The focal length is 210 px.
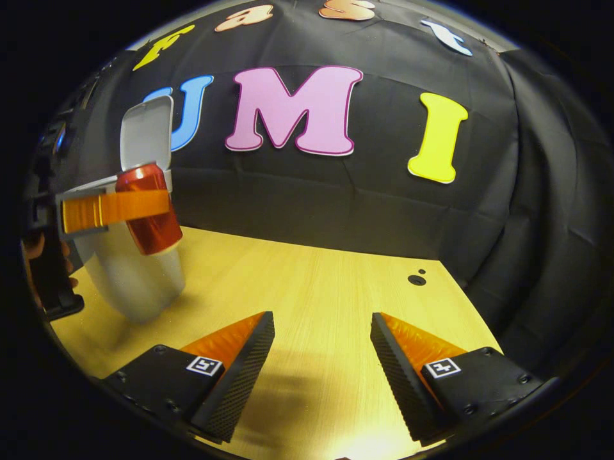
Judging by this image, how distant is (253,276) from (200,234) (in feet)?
1.059

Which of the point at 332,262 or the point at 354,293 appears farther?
the point at 332,262

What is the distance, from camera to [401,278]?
20.46 inches

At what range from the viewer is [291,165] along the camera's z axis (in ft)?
1.705

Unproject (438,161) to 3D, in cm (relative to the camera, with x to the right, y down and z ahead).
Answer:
(36.4, -22.3, 45.6)

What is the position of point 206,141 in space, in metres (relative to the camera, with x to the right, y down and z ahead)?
(-0.302, -0.299, 0.501)

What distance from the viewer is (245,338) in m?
0.103

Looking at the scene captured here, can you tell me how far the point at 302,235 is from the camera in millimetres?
637

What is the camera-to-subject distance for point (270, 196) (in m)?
0.577

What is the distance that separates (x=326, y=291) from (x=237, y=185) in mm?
418

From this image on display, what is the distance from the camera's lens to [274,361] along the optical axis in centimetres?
26.1

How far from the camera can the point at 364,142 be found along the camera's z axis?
0.466 m

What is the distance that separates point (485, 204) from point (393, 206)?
1.179ft

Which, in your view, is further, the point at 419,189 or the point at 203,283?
the point at 419,189

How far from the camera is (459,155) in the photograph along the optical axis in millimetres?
436

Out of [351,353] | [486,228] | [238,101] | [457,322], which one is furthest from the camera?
[486,228]

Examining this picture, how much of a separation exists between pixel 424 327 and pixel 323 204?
44.6cm

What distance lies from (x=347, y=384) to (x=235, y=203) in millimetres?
597

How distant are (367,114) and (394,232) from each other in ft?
1.313

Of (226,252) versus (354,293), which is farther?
(226,252)

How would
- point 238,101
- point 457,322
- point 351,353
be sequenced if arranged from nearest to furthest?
point 351,353, point 457,322, point 238,101

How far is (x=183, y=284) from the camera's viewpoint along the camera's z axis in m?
0.394

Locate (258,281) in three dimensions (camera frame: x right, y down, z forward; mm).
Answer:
(-119, 141, 469)
